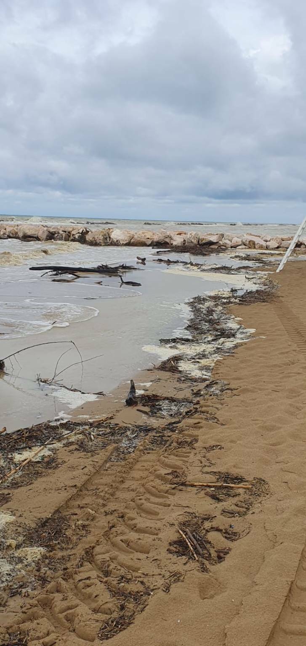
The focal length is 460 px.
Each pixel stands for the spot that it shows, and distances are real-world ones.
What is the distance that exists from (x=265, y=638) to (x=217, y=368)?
158 inches

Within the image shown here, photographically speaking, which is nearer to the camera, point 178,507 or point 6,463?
point 178,507

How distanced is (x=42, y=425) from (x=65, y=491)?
3.68 feet

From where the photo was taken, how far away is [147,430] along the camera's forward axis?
4.10 m

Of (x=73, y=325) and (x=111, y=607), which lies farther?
(x=73, y=325)

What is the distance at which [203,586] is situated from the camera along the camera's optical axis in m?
2.14

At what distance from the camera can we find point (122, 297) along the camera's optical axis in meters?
11.4

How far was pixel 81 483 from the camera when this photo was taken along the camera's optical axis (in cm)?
317

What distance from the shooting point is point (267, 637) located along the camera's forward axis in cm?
180

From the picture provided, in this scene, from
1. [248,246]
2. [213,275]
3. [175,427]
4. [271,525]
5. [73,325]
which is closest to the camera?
[271,525]

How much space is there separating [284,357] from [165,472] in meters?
3.31

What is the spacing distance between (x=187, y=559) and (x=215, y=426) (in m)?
1.76

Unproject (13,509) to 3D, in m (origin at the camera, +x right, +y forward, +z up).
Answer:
(-0.86, 2.87, -1.16)

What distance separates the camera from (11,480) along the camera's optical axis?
323 centimetres

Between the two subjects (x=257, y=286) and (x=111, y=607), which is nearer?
(x=111, y=607)

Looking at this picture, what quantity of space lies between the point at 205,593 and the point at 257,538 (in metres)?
0.49

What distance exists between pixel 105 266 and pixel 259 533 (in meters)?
15.2

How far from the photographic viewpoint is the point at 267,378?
205 inches

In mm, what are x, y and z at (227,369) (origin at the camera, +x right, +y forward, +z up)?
(921, 5676, -571)

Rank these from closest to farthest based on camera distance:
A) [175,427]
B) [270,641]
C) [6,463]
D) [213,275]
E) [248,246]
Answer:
[270,641] → [6,463] → [175,427] → [213,275] → [248,246]

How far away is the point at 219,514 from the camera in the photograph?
2.74 m

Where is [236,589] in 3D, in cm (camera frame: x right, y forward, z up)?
(38, 210, -121)

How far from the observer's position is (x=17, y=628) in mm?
1997
